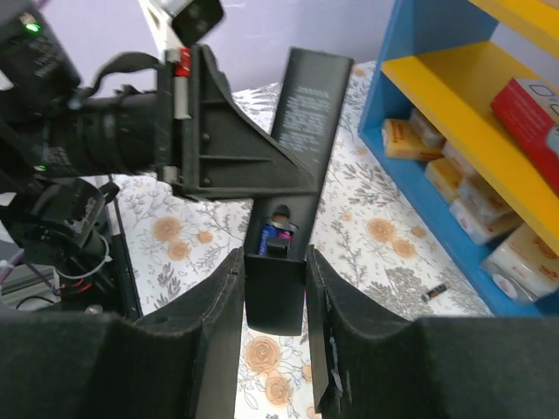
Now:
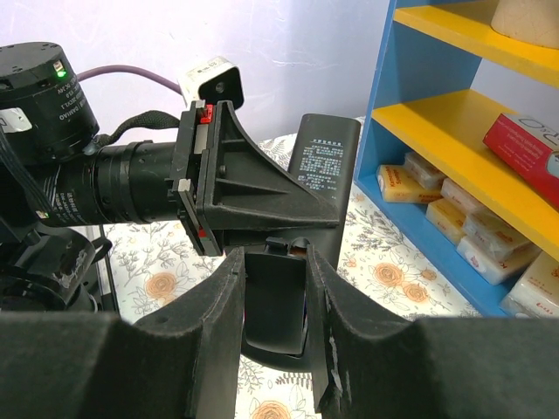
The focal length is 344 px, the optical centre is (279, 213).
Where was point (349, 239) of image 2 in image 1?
[347, 193]
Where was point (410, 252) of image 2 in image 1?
[404, 209]
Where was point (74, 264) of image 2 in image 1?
[84, 210]
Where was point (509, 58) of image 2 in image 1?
[526, 26]
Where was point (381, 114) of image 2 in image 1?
[391, 68]
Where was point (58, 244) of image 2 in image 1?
[67, 193]
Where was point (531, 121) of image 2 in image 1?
[542, 88]
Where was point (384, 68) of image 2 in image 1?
[399, 18]
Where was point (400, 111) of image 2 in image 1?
[411, 65]
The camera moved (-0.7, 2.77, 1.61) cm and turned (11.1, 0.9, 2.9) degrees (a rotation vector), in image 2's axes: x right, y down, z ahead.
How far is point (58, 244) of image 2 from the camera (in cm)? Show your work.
In image 1: (67, 193)
Lens distortion: small
With the camera's turn undone = (67, 193) rotated by (-11.1, -0.9, -2.9) degrees = (58, 271)
Parallax in y = 271 - 244 = 27 px
Pixels from centre = 271 - 213 = 58 px
Depth = (focal length * move down - pixels from centre * move ahead) / parallax = (344 * 2.77 - 58 * 1.61) / 27 = (952.88 - 93.38) / 27 = 859.5 / 27 = 31.8 cm
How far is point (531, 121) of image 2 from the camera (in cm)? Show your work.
In image 1: (542, 88)
Lens distortion: small
With the camera's turn undone = (542, 88) rotated by (-11.1, -0.9, -2.9) degrees = (516, 148)
Parallax in y = 148 - 121 = 27 px
Pixels from centre = 148 - 213 = -65 px
Depth = (focal length * move down - pixels from centre * move ahead) / parallax = (344 * 2.77 - (-65) * 1.61) / 27 = (952.88 - (-104.65)) / 27 = 1057.53 / 27 = 39.2 cm
